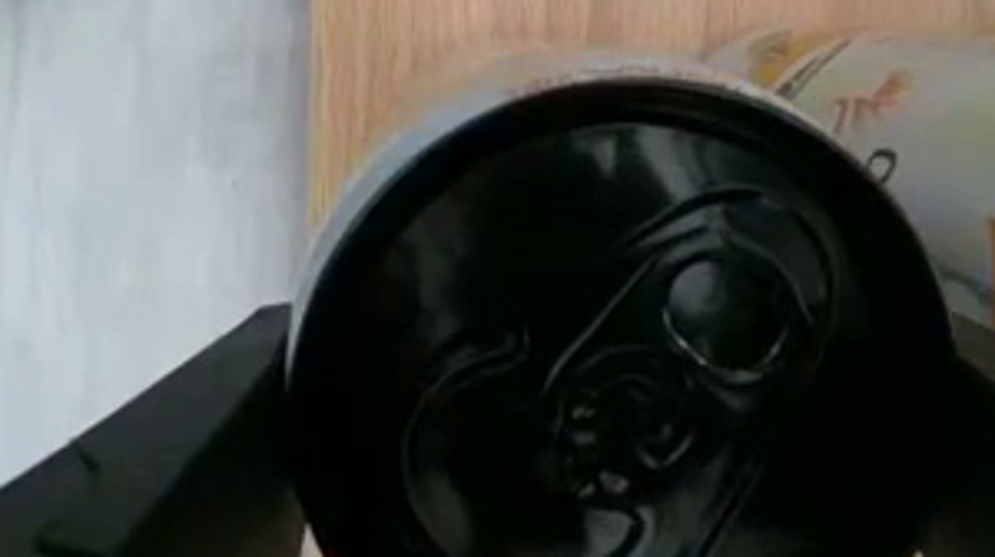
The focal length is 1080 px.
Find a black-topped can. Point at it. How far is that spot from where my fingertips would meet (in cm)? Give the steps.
Where the fingertips would meet: at (600, 376), depth ≈ 10.9 cm
Black-topped can: at (618, 396), depth ≈ 9.2 cm
Forward = object depth − fingertip depth = 9.2 − 10.9 = -1.7 cm
Right of the fingertips ≈ 0.0 cm
Down from the fingertips ≈ -0.1 cm
Straight-line distance = √(forward² + right² + down²) = √((-1.7)² + 0.0² + (-0.1)²) = 1.7 cm
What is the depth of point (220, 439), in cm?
7.7
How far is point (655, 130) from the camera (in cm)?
9.1
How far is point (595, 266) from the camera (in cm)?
9.1
